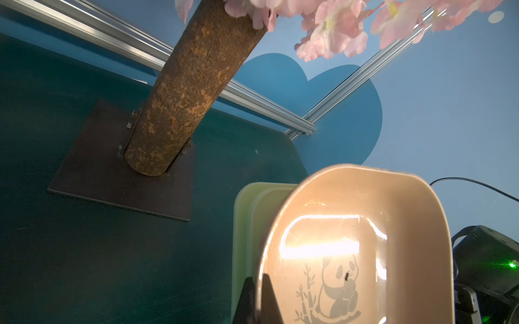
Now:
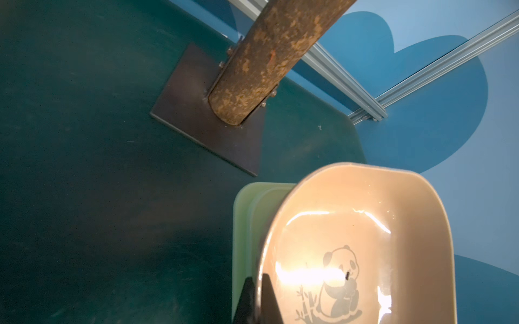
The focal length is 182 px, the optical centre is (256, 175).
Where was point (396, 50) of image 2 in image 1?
[308, 78]
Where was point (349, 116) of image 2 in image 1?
[285, 133]
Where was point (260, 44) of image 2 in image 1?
[159, 112]
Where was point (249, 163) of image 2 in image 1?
[178, 210]
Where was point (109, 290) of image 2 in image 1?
out of view
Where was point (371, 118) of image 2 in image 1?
[304, 133]
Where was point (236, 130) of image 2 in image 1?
[162, 179]
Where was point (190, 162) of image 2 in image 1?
[105, 229]
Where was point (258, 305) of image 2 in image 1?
on the gripper
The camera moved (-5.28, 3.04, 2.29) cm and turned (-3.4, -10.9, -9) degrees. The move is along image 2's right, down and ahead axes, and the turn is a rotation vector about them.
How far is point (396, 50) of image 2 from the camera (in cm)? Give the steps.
Match in image 1: (308, 78)
Lens distortion: small, but non-square pixels can throw off triangulation
Estimated depth ≈ 43.9 cm
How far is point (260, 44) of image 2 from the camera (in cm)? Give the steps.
Match in image 1: (159, 112)
Lens distortion: small, but non-square pixels can throw off triangulation
Estimated depth ≈ 16.5 cm
